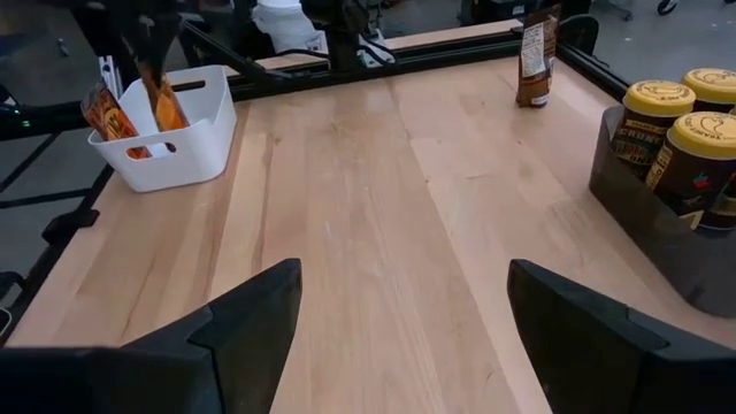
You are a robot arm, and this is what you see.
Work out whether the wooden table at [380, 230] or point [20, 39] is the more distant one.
point [20, 39]

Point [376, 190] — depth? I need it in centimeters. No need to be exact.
~43 cm

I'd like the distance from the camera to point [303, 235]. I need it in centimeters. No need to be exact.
~39 cm

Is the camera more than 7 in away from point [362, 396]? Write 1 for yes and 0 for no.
1

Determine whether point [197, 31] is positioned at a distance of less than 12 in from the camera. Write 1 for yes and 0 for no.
0

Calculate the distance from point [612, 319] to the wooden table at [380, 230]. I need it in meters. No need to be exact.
~0.32 m

